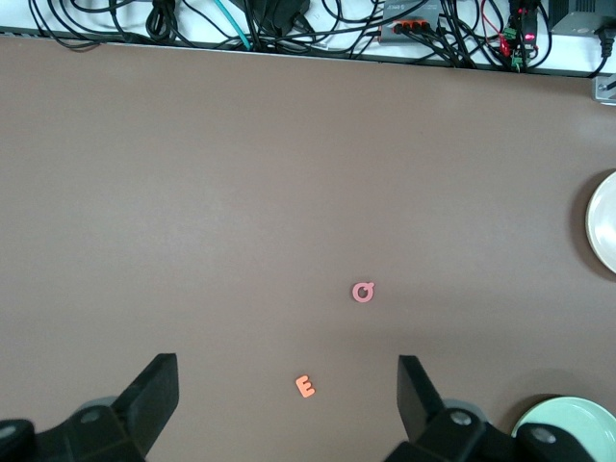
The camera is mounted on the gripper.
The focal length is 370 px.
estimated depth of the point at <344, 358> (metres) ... 0.61
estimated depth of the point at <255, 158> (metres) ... 0.63
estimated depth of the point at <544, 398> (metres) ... 0.61
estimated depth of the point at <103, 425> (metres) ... 0.10
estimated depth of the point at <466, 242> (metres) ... 0.63
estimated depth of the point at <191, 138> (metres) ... 0.63
